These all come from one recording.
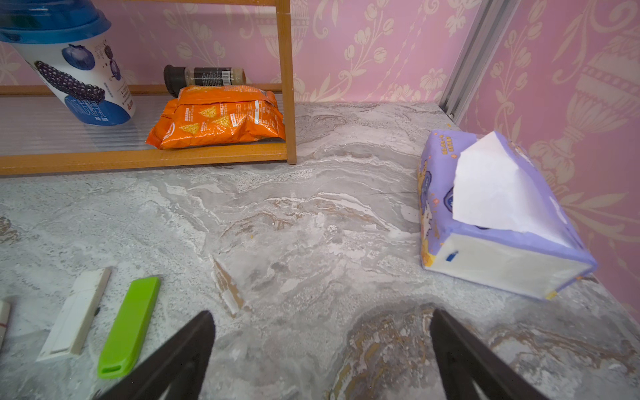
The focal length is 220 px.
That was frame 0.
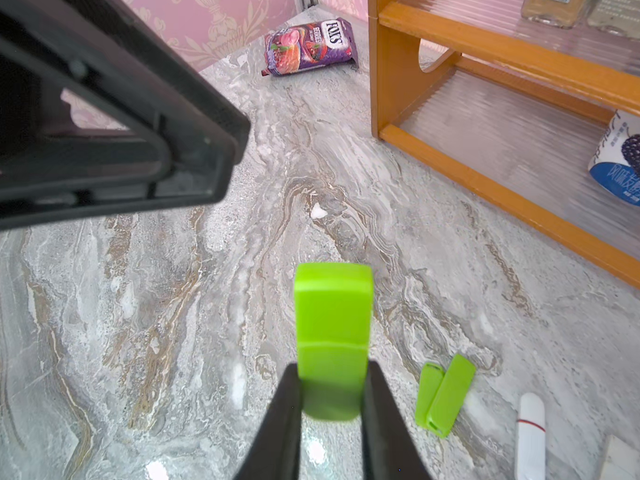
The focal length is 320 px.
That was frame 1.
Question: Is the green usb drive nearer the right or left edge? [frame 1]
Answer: right

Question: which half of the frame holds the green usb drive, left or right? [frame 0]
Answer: left

